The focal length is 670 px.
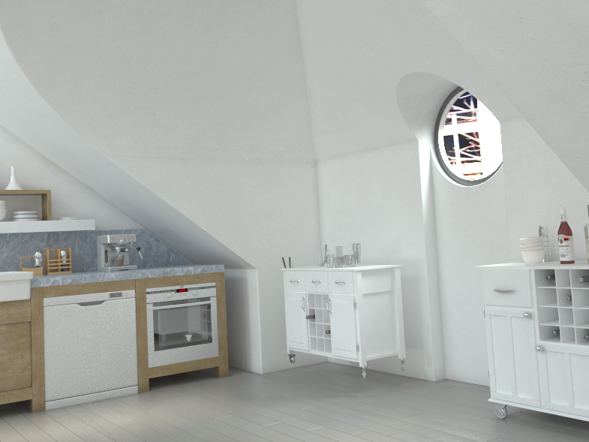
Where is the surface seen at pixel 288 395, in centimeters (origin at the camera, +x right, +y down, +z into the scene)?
(-4, 128, 499)

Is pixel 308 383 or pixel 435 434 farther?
pixel 308 383

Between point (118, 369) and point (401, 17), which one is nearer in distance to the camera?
point (401, 17)

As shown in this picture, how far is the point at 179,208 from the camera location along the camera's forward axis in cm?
554

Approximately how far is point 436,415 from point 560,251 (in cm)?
128

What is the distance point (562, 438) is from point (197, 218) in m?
3.26

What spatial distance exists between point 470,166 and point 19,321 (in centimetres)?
3844

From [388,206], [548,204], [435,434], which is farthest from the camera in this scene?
[388,206]

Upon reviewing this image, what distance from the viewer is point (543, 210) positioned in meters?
4.26

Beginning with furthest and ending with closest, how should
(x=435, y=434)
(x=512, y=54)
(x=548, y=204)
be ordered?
(x=548, y=204)
(x=435, y=434)
(x=512, y=54)

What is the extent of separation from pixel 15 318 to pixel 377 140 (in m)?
3.09

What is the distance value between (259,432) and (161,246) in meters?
2.92

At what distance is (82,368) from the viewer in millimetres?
5201

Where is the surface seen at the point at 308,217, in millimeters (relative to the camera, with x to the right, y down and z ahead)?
(135, -37, 6252)

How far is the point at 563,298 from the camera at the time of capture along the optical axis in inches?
144

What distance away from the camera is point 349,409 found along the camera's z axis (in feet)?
14.7

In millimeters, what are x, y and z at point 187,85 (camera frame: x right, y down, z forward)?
(-816, -1034, 5054)

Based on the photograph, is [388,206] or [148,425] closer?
[148,425]

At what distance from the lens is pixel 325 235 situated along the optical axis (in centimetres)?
626

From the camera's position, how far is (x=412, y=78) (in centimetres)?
476

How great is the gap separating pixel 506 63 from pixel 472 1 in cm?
29

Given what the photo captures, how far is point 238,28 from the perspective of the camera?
4714 mm

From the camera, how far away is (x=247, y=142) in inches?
227
